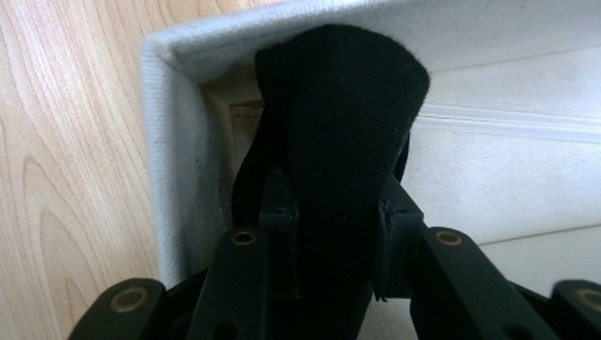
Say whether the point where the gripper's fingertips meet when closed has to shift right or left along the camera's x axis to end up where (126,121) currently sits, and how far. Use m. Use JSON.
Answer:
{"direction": "left", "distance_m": 0.099}

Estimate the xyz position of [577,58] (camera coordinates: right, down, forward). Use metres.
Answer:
(0.149, -0.060, 0.164)

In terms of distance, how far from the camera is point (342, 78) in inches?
2.85

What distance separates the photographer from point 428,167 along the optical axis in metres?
0.167

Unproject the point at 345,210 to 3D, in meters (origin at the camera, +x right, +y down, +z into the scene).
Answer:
(0.012, 0.010, 0.080)

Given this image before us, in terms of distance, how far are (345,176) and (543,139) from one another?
0.503 feet

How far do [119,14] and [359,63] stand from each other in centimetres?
14.4

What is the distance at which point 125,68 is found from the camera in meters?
0.157

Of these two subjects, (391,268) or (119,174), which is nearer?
(391,268)

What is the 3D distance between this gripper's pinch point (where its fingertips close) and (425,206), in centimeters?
8.4

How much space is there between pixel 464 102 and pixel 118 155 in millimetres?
185

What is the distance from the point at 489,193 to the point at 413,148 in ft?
0.168

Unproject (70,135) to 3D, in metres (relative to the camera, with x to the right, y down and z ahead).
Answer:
(-0.120, -0.019, 0.159)

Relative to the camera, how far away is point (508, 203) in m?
0.171

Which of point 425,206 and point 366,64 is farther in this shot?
point 425,206

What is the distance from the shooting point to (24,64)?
0.511ft

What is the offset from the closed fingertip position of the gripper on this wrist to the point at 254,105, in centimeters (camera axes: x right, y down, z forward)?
(-3.2, -4.1, 4.5)

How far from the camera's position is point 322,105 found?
0.075m

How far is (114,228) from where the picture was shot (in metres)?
0.164

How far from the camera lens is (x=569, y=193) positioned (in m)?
0.172

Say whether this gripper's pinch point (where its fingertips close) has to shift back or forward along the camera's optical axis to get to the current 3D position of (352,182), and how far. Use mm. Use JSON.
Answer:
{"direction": "back", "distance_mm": 34}

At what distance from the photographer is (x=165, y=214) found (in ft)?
0.257

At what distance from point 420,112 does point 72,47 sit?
18.3cm

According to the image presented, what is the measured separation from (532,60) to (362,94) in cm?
14.8

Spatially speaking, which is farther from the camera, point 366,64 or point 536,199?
point 536,199
